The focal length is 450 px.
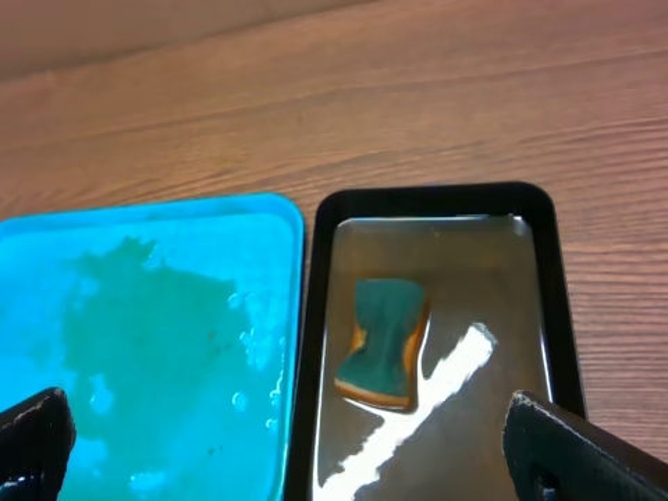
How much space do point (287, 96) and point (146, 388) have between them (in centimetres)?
36.2

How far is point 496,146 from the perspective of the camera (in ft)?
1.472

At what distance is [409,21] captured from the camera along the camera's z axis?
0.560 meters

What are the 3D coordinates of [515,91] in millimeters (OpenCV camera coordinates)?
(182, -162, 477)

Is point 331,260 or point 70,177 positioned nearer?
point 331,260

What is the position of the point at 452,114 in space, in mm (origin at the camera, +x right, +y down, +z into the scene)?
(121, -139, 478)

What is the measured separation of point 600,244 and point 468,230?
0.100 metres

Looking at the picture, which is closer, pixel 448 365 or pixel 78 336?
pixel 448 365

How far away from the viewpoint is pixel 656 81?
0.450m

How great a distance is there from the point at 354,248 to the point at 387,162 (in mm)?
105

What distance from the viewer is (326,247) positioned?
1.352ft

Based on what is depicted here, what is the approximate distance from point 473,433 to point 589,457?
11.04 inches

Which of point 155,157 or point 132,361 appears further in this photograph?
point 155,157

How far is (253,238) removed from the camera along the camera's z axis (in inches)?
17.52

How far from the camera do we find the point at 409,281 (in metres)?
0.392

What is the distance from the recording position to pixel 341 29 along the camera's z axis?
1.898ft

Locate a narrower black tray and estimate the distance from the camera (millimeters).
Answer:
(429, 198), 398 millimeters

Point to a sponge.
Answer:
(386, 341)

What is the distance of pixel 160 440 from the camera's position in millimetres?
364
